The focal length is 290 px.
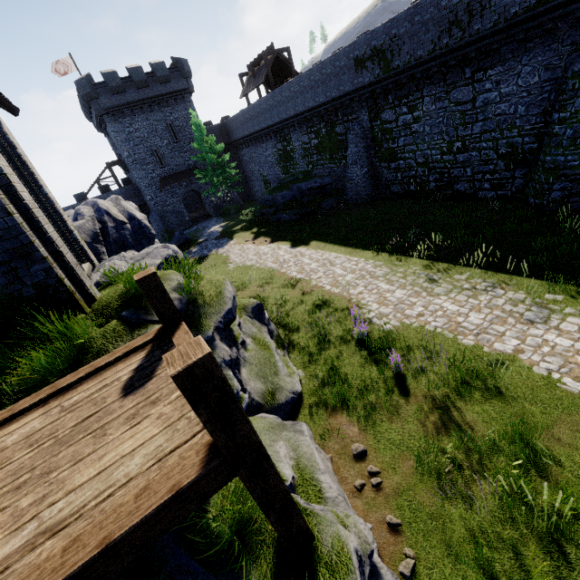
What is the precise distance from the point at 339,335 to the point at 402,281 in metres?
3.99

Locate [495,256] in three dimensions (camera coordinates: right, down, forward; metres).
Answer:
(7.90, -1.31, 11.16)

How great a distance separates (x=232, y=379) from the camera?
6.23 m

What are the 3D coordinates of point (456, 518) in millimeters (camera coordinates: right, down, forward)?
(2793, 3844, 4871)

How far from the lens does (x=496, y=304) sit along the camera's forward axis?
9.01 m

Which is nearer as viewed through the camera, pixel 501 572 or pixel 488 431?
pixel 501 572

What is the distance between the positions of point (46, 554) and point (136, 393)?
5.54ft

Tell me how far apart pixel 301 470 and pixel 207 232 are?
2844 centimetres

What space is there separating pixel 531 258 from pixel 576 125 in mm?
6448

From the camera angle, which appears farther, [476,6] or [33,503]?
[476,6]

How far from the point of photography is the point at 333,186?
27875mm

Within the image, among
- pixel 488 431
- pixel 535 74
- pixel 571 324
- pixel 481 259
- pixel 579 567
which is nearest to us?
pixel 579 567

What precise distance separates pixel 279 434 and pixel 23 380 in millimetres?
4576

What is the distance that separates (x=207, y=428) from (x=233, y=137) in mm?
42811

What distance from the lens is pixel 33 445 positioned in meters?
3.62

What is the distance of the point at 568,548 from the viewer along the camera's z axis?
422cm

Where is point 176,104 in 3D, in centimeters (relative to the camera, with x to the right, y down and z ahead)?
(-1319, -2149, 3362)

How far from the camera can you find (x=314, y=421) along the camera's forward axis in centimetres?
725

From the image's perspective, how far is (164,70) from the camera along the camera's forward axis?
104 ft

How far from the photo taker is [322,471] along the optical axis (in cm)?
514

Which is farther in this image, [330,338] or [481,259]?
[481,259]

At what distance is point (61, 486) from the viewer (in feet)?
9.69

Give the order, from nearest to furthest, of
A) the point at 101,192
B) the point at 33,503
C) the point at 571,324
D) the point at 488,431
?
the point at 33,503 < the point at 488,431 < the point at 571,324 < the point at 101,192
